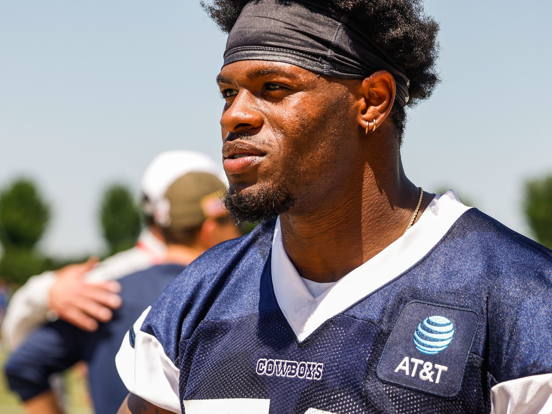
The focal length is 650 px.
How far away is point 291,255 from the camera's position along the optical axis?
7.17ft

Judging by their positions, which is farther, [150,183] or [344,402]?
[150,183]

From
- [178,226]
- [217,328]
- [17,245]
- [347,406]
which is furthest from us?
[17,245]

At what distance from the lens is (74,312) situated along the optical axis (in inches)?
129

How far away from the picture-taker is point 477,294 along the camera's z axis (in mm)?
1749

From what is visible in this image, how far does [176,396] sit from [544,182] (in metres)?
56.7

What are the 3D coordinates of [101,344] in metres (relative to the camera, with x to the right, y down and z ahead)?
(-0.88, 0.70, 3.28)

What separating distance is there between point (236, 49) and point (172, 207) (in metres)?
1.97

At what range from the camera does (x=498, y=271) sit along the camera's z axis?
1771 millimetres

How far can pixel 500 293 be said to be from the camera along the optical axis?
1.72 metres

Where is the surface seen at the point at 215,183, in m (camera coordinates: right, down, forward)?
(-0.37, -0.14, 4.04)

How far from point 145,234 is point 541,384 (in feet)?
11.6

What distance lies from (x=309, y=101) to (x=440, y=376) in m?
0.86

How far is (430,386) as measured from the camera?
5.50 feet

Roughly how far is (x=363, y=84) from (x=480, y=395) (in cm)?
98

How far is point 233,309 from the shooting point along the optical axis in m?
2.12

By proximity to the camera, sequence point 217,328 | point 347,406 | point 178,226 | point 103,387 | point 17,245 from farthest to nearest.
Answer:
point 17,245
point 178,226
point 103,387
point 217,328
point 347,406

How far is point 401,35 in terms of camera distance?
206 cm

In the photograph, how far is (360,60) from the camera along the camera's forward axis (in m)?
2.01

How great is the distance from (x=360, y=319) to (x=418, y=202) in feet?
1.58

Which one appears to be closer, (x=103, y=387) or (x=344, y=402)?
(x=344, y=402)

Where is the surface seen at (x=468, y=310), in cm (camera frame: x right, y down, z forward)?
(51, 28, 173)

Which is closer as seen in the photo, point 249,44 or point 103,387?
point 249,44
